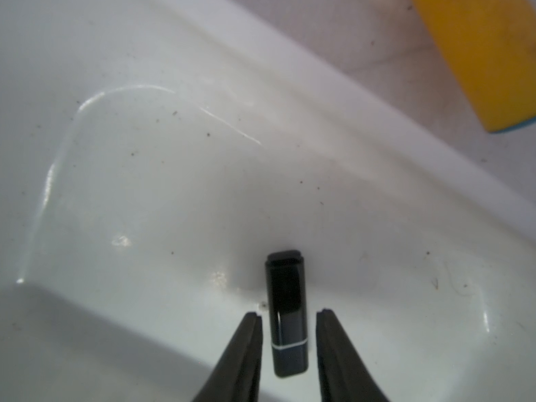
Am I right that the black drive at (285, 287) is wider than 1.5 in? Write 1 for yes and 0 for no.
0
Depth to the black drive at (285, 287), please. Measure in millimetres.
Roughly 101 mm from the viewpoint.
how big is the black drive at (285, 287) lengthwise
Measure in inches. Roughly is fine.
It's about 2 in long.
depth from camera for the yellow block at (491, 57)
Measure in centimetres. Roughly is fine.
Depth: 7 cm.
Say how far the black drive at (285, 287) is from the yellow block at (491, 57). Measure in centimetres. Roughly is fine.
Looks like 11 cm.
